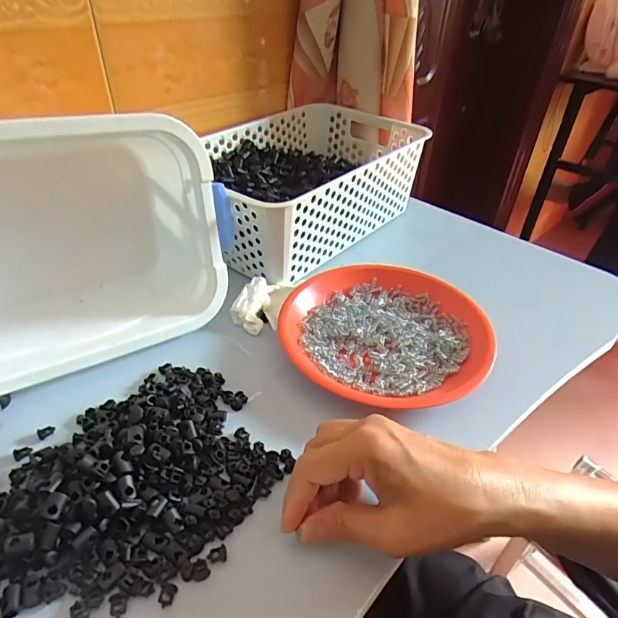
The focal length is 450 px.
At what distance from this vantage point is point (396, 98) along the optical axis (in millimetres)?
601

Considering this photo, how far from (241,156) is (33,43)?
23.5 cm

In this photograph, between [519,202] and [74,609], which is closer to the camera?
[74,609]

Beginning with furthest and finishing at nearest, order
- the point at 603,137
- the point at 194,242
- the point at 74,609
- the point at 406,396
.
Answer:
the point at 603,137 > the point at 194,242 > the point at 406,396 > the point at 74,609

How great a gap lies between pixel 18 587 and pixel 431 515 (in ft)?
0.760

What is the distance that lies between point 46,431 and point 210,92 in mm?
425

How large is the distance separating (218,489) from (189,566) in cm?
4.9

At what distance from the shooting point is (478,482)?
0.255 meters

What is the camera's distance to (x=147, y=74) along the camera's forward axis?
0.488m

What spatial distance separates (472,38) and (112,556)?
1.450m

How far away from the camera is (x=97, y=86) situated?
45.3 cm

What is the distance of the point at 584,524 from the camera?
0.863 feet

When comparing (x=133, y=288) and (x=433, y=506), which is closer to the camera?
(x=433, y=506)

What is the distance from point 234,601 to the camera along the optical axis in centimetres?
25.6

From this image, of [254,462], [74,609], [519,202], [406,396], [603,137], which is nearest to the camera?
[74,609]

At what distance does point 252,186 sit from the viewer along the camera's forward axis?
539 mm

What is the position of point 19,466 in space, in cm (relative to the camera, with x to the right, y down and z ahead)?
(-20.1, 10.9, 30.9)

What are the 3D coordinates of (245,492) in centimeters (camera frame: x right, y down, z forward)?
(-4.3, 12.5, 30.3)

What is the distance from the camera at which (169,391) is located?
1.193ft

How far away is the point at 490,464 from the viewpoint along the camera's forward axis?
0.270 metres

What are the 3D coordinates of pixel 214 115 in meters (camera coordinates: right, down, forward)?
(-0.119, -0.245, 0.564)

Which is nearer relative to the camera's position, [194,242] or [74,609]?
[74,609]

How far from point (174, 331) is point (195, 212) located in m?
0.114
